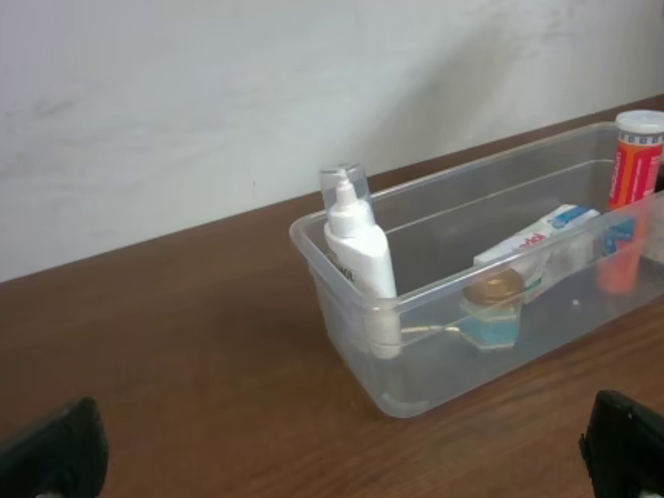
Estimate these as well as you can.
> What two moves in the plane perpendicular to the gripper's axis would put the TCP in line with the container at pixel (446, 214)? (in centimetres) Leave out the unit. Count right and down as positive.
7.9, 8.7
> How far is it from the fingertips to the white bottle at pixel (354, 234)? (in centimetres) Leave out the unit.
22.7
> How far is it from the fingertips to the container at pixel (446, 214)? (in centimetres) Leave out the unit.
33.1
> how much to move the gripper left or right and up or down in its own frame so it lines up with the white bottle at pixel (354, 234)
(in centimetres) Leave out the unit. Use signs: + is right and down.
0.3, 6.3
